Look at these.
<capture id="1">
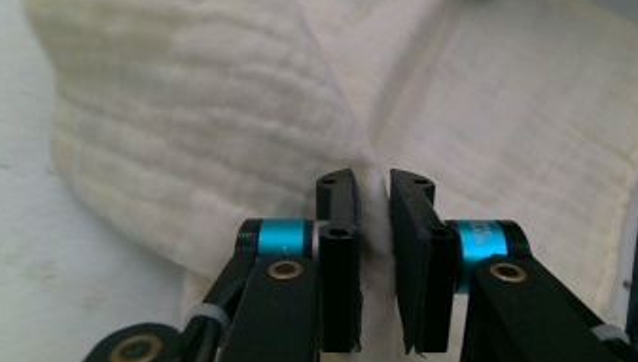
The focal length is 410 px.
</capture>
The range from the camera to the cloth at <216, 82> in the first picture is 10.3 cm.
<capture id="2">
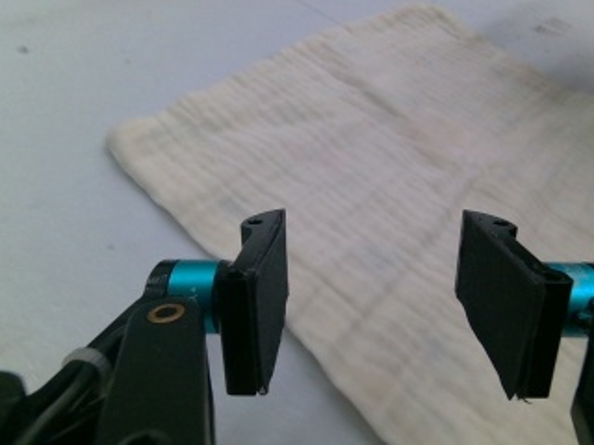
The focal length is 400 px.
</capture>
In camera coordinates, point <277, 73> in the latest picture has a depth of 26.7 cm.
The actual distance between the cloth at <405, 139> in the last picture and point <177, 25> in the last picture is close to 18.1 cm.
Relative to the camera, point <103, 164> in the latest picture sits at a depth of 20.6 cm.
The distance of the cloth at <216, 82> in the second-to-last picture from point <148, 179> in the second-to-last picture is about 2.9 cm.
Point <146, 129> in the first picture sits 10.7 cm from the camera.
